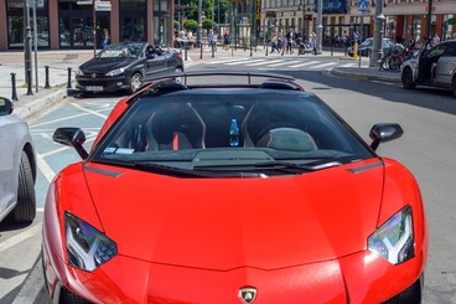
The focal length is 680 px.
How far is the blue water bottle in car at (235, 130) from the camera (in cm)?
458.6
